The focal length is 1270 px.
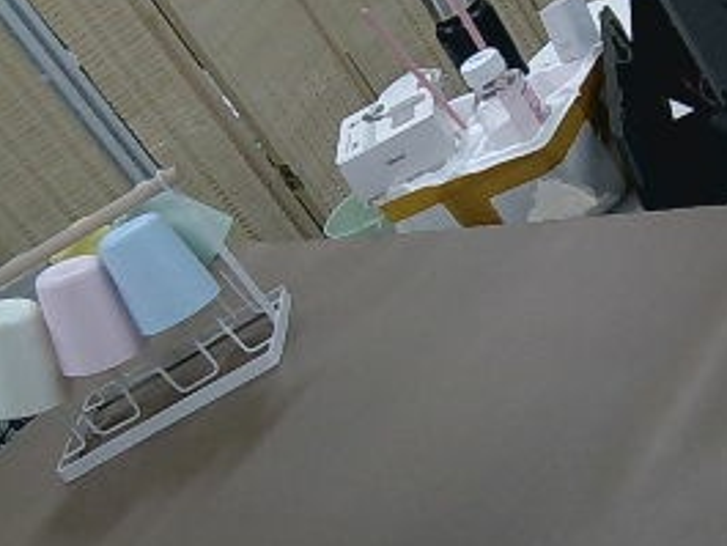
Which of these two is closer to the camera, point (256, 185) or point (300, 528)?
point (300, 528)

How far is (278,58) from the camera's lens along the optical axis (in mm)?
2137

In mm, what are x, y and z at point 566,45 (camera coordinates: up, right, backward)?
(231, 205, -1282)

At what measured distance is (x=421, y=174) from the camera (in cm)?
125.4

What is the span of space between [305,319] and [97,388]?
232 millimetres

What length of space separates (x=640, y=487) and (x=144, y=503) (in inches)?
19.53

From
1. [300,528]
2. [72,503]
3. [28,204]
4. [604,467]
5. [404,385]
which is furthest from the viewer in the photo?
[28,204]

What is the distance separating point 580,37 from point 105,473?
61.6 centimetres

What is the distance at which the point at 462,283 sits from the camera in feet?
3.344

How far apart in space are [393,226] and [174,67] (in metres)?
0.740

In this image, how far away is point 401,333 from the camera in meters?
1.014

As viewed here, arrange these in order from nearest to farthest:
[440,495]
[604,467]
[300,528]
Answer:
[604,467]
[440,495]
[300,528]

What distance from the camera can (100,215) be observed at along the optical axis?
1136 mm

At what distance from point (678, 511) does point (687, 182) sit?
0.377 metres

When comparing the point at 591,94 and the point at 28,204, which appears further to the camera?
the point at 28,204

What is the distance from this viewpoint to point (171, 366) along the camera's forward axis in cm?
119.8

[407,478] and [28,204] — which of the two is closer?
[407,478]

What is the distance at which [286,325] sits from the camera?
3.812 feet

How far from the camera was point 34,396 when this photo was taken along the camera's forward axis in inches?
44.00

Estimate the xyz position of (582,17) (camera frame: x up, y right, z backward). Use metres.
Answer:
(0.257, 0.220, -1.273)

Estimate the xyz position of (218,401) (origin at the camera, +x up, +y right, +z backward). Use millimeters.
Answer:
(-111, -123, -1121)

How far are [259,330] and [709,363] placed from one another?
53.8cm

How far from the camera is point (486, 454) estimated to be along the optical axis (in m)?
0.790
